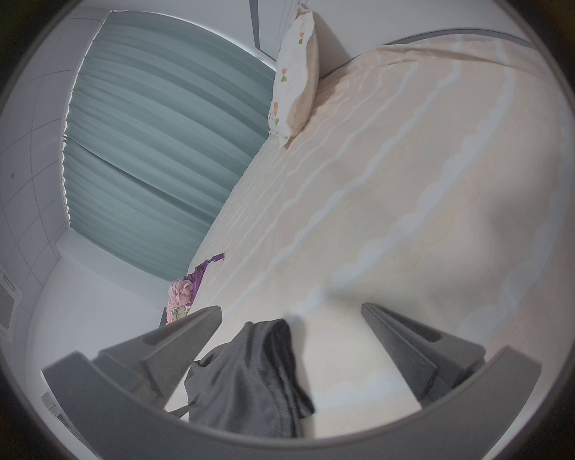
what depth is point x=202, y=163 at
Point x=202, y=163 has a depth from the camera of 128 centimetres.
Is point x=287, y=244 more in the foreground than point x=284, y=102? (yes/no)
yes
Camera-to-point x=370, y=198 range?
Looking through the camera, point x=370, y=198 is about 12 centimetres away.
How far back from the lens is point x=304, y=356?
Point x=304, y=356 is at a depth of 10 centimetres.
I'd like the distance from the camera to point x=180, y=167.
In camera coordinates, point x=180, y=167 has a depth of 126 centimetres.
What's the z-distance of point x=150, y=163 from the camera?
The estimated depth of point x=150, y=163 from the camera is 115 centimetres.
